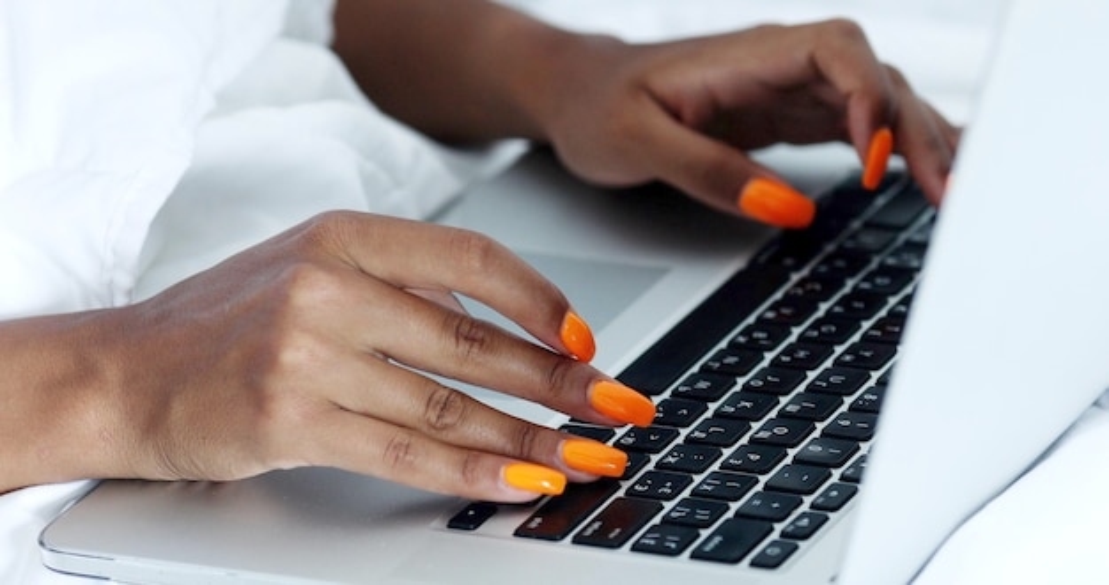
- Depth of the laptop keyboard from the viewer in mm?
- 1060 millimeters
- i need the depth for point (75,167)
I need it in mm.
- 1121 millimeters
- What's the depth of point (1040,445) in this frame in mm?
- 937 millimeters
- What distance is point (989,415) from the camera at in mm?
- 876 millimeters
- camera to point (629,312) distance pls
I need it in mm.
- 1163 millimeters
- How far is the laptop keyboard located at (757,396) from point (629,312) in mm?
- 117 millimeters
